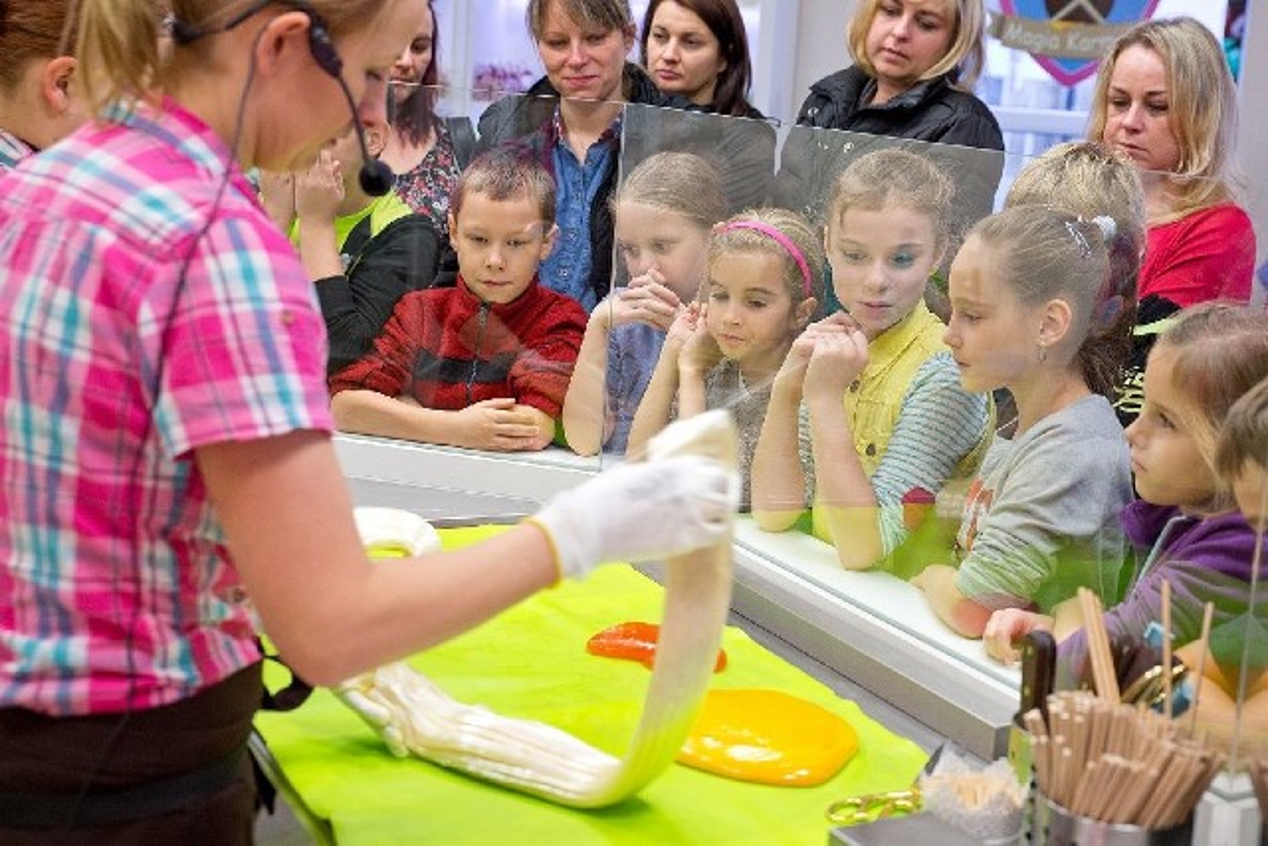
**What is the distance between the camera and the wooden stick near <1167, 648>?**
7.5 feet.

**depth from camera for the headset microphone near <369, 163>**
7.3 feet.

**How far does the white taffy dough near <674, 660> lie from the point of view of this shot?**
8.0 feet.

